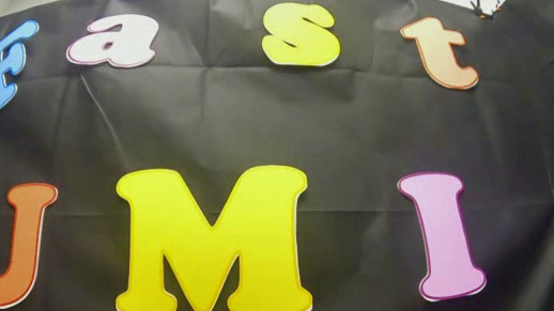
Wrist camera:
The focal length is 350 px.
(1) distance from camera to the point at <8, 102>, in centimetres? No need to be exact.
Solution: The point at <8, 102> sits about 72 centimetres away.
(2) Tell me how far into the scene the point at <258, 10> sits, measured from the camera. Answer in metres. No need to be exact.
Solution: It's 0.96 metres away.
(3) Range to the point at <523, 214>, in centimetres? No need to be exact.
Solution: It's roughly 71 centimetres from the lens.
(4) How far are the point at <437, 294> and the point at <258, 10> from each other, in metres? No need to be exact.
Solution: I'd say 0.98 metres.
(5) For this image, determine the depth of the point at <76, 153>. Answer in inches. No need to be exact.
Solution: I'd estimate 26 inches.
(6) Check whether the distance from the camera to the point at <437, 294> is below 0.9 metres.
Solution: yep
